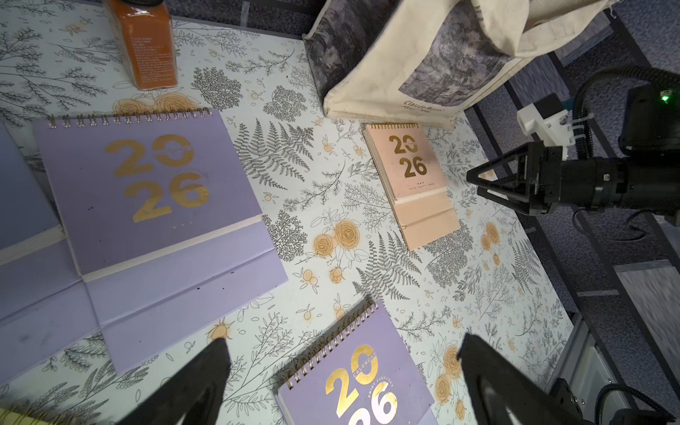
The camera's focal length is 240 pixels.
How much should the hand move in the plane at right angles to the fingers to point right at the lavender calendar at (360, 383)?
19 mm to the right, 197 mm down
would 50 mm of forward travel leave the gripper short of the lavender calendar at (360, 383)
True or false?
true
